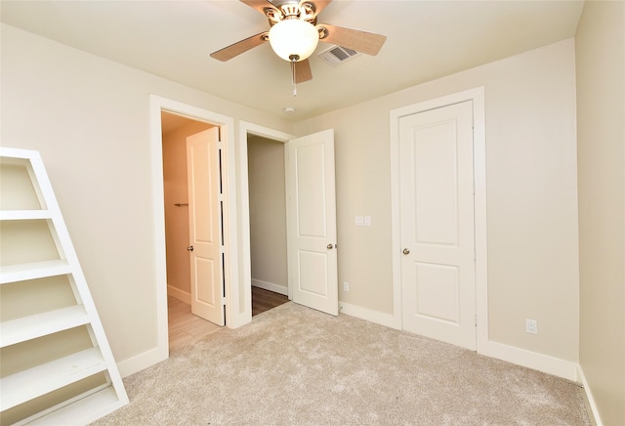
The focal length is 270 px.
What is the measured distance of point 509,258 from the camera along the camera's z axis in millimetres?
2225

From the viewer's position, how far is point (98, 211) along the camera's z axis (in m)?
2.03

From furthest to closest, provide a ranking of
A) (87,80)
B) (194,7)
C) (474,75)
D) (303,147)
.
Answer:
(303,147)
(474,75)
(87,80)
(194,7)

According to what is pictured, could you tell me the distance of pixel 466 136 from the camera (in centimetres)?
239

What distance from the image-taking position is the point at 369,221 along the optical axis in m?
3.08

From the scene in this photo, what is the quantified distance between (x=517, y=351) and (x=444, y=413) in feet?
3.29

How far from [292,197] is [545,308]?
2.76m

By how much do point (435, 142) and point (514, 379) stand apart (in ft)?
6.68

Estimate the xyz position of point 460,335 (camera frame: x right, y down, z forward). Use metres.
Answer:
(1.38, 1.14, 2.47)

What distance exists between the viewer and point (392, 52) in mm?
2068

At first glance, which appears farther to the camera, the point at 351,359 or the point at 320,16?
the point at 351,359

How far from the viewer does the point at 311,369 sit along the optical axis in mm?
2160

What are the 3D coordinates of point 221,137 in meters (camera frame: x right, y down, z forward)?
(-1.00, -0.83, 2.93)

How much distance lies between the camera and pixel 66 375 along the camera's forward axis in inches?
63.0

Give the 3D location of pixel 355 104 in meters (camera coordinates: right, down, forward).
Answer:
(0.51, -1.27, 3.12)

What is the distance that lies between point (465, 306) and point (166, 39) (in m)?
3.25

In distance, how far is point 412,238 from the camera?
2750 mm

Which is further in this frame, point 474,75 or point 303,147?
point 303,147

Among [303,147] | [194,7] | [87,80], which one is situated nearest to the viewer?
[194,7]

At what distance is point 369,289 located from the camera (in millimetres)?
3096

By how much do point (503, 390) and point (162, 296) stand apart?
2.76 metres

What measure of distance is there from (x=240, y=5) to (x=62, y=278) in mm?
2141

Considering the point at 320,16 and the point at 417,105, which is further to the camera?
the point at 417,105
